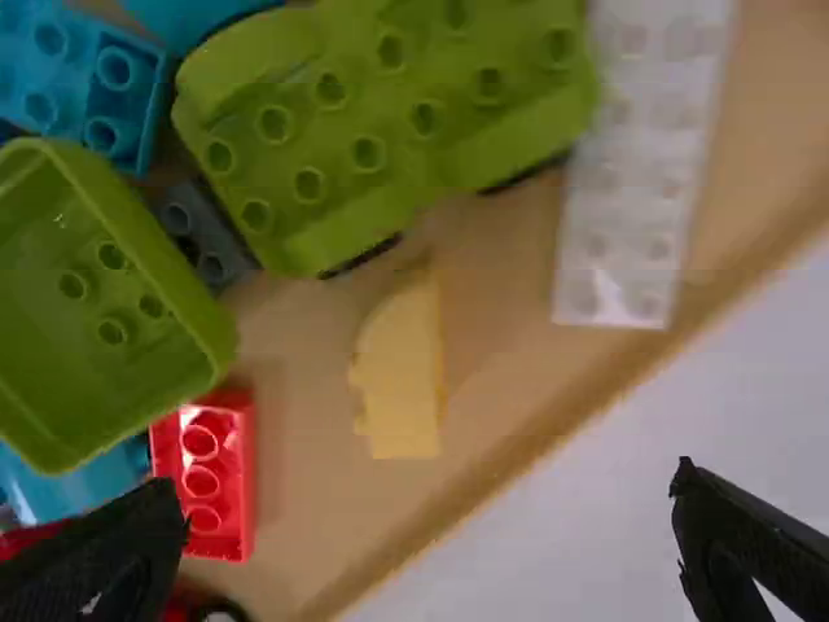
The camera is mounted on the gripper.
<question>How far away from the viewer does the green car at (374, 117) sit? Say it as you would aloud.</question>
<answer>twelve centimetres</answer>
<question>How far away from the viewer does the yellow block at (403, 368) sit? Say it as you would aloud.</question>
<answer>fourteen centimetres</answer>
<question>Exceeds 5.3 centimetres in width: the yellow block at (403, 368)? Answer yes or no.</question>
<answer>no</answer>
